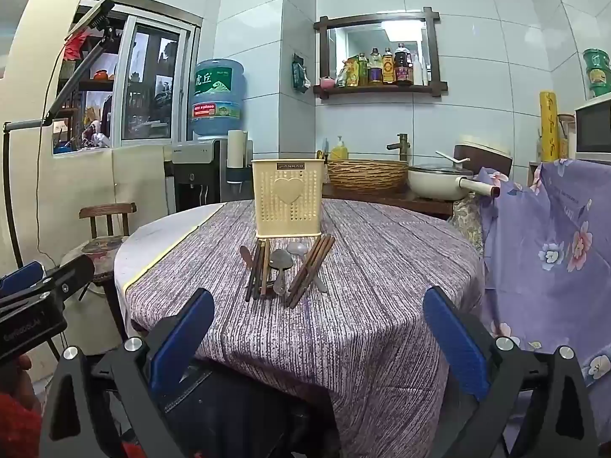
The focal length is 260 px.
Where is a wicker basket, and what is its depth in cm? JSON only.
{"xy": [370, 175], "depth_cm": 104.4}
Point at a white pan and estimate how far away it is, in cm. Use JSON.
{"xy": [452, 183], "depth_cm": 86.8}
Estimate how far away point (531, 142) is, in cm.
102.7
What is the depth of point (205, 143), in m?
1.035
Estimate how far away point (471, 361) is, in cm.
6.4
